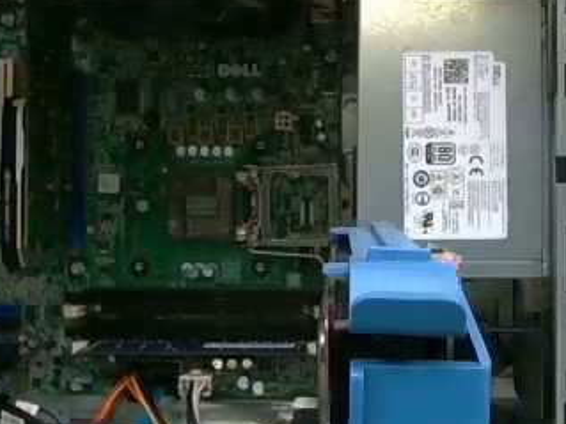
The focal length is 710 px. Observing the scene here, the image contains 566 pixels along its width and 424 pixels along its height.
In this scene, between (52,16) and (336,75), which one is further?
(336,75)

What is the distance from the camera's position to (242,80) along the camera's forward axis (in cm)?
43.4

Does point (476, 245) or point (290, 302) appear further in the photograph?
point (290, 302)

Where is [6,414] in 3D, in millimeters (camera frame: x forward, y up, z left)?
(380, -104, 142)

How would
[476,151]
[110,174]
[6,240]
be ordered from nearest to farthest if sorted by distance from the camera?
[476,151] → [6,240] → [110,174]

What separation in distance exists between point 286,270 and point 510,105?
0.644 ft

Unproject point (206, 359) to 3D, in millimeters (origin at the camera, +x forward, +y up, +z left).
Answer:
(433, -88, 45)

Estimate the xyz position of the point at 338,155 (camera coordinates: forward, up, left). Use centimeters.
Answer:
(42.9, 3.5, -3.4)

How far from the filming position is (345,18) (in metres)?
0.424

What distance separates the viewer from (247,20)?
352 millimetres

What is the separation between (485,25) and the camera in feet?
0.928

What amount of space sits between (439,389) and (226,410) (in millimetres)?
358

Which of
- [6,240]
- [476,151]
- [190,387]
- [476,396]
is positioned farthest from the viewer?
[190,387]

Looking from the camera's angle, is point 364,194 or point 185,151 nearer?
point 364,194

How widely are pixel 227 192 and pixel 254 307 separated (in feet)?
0.236

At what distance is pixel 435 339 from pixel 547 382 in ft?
0.650

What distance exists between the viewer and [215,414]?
17.54 inches

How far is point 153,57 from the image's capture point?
1.440 feet

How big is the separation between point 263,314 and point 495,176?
0.193m

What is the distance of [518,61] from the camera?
0.282m

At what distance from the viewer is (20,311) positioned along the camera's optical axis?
45.1 centimetres

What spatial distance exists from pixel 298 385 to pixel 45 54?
0.800ft

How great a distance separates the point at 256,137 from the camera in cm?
43.4
